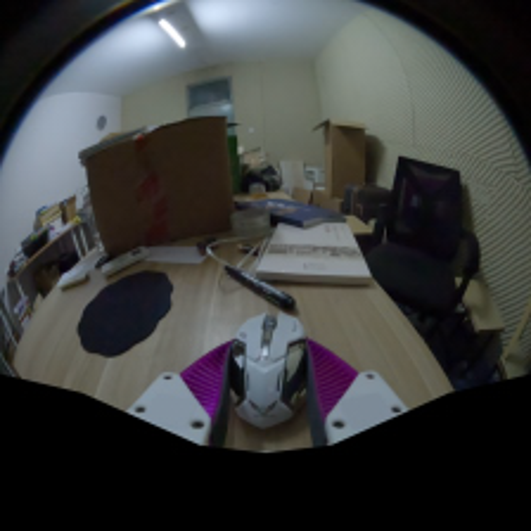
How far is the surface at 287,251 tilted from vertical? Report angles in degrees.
88
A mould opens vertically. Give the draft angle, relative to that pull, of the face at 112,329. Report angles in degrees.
89
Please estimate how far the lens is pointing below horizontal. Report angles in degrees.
30
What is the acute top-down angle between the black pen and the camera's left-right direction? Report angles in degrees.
45
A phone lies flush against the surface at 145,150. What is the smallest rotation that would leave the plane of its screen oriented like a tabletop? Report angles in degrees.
89
